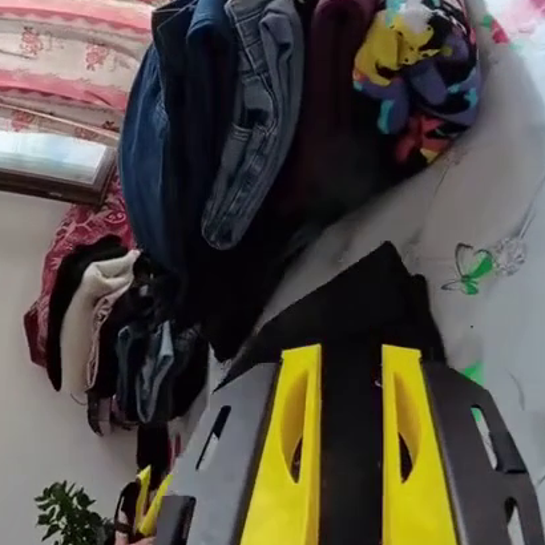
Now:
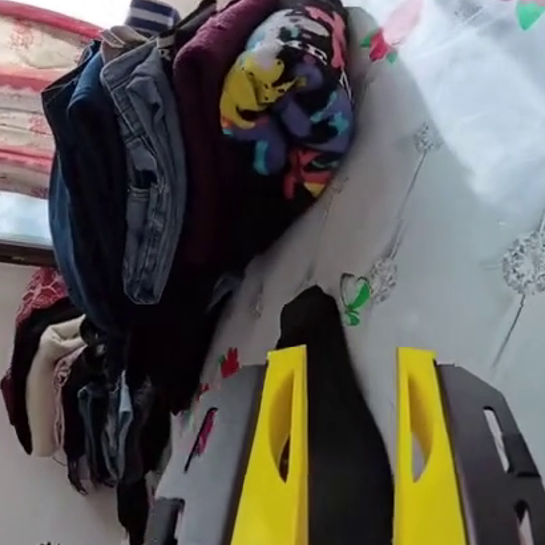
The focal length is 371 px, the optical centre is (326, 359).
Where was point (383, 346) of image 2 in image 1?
[504, 317]
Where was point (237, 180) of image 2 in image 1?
[350, 134]
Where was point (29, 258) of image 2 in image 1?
[67, 194]
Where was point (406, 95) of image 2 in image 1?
[536, 85]
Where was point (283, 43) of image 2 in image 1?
[430, 10]
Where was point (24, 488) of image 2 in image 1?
[44, 425]
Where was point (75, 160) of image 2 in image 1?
[183, 89]
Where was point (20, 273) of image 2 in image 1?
[55, 208]
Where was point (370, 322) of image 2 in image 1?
[492, 293]
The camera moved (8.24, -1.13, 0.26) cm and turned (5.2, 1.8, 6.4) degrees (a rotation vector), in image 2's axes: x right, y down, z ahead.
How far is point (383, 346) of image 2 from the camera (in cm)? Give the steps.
Match in image 1: (504, 317)
Lens distortion: too large to triangulate
Estimated depth ≈ 26.2 cm
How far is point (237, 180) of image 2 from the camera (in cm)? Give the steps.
Match in image 1: (350, 134)
Lens distortion: too large to triangulate
Estimated depth ≈ 34.9 cm
